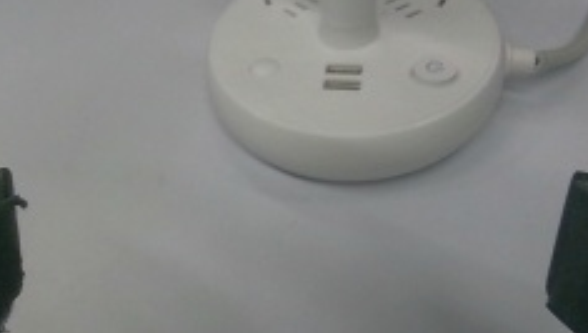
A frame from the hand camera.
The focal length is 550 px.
I need to know if pixel x=386, y=6 is closer than 100 millimetres to the camera. (yes/no)
No
How far is pixel x=391, y=311 from me, looking through this camera? (Unit: mm)
~179 millimetres
How far is it from pixel x=399, y=231 over to pixel x=401, y=121? (Unit: mm)
~39 millimetres
Is pixel x=399, y=231 in front of pixel x=58, y=11, as seen from the camera? (yes/no)
Yes
What's the z-distance of pixel x=266, y=166 from the camera? (Unit: mm)
~221 millimetres
How long would a straight line from pixel x=386, y=6 to pixel x=266, y=166 be? (Unit: mm)
~85 millimetres
